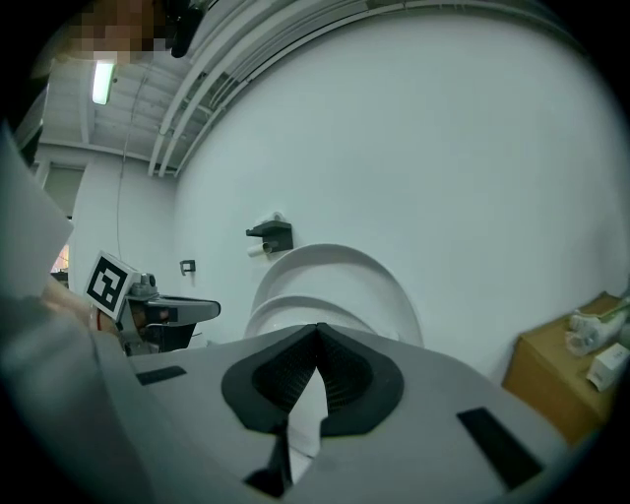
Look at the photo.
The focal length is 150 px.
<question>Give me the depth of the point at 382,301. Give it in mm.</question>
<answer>Maybe 223mm.</answer>
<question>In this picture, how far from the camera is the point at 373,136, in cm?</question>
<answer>The depth is 40.5cm.</answer>
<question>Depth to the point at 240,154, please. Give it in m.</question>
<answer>Estimated at 0.768m.</answer>
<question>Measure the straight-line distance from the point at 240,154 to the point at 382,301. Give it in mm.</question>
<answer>It's about 1051mm.</answer>
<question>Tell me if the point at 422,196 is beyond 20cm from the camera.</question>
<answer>yes</answer>
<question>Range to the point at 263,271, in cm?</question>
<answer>64.3cm, roughly.</answer>
